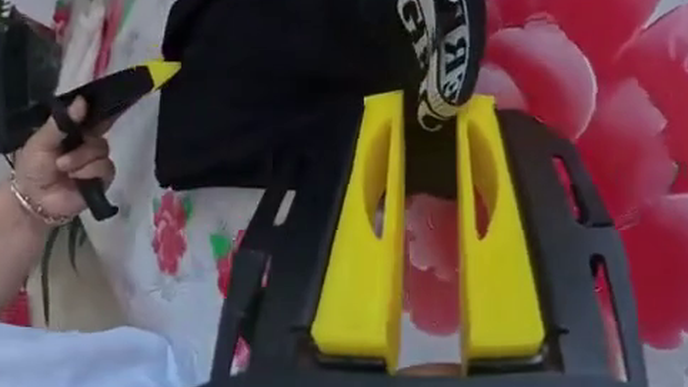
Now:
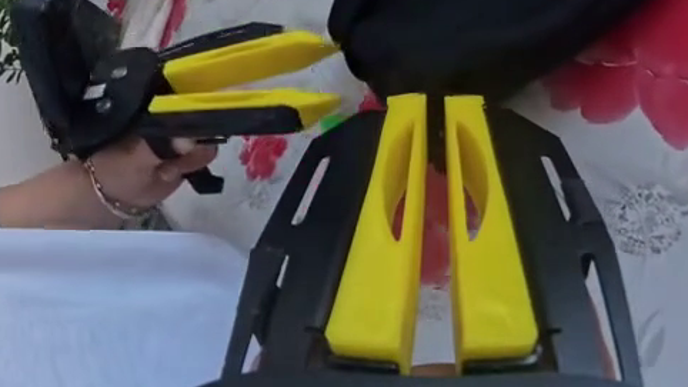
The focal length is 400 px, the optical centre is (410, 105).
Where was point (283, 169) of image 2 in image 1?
[185, 271]
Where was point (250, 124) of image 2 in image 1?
moved
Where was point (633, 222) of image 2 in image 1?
out of view
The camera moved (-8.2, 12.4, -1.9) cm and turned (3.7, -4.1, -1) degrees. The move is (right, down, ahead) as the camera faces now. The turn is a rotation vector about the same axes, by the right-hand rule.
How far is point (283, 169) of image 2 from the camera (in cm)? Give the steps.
Same point in image 1: (185, 271)
Lens distortion: too large to triangulate
Estimated depth ~ 36.7 cm
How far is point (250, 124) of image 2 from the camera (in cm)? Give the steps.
Same point in image 1: it moved, so can't triangulate
Estimated depth ~ 19.1 cm
